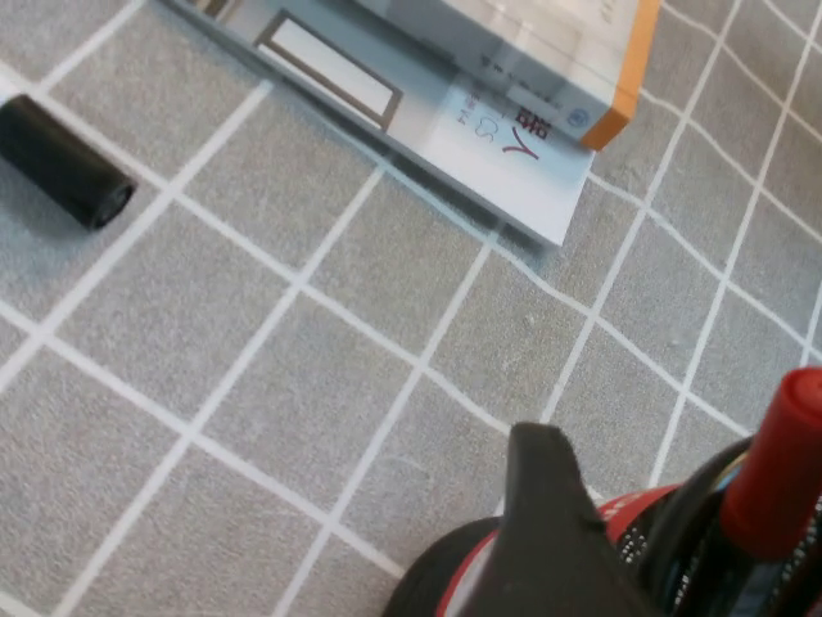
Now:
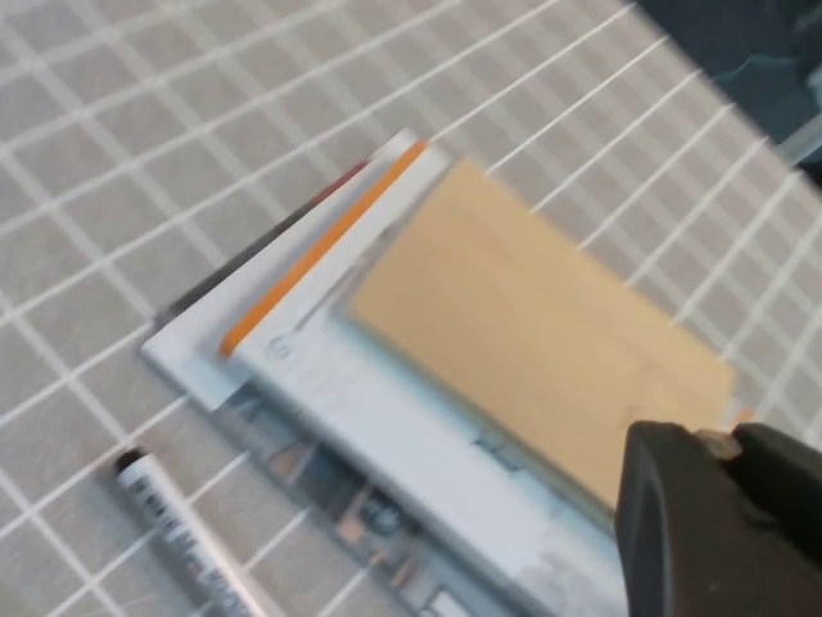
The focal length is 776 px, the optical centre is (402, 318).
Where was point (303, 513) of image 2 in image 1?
out of view
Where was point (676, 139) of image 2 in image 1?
out of view
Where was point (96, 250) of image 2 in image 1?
out of view
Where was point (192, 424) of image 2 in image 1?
out of view
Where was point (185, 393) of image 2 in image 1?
out of view
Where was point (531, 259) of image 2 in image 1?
out of view
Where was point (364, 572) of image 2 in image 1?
out of view
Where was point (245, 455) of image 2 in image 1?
out of view
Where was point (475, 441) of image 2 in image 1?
out of view
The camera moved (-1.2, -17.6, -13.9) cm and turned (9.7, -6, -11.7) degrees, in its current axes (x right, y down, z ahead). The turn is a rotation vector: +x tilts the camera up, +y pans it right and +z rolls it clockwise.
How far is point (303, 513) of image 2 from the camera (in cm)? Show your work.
Same point in image 1: out of view, so can't triangulate
Estimated depth ≈ 36.3 cm
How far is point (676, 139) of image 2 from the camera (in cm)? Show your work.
Same point in image 1: out of view, so can't triangulate
Estimated depth ≈ 59.1 cm
